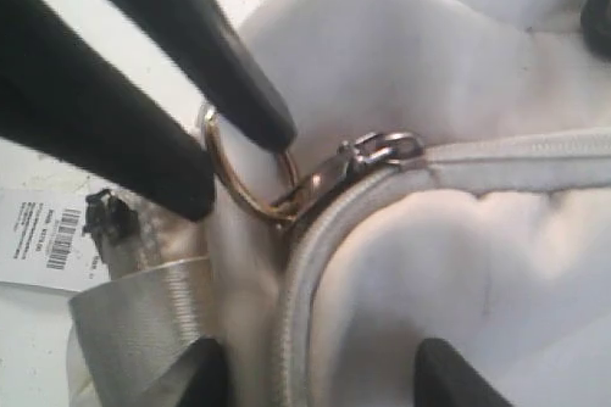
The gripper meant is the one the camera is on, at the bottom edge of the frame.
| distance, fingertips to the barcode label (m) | 0.22 |
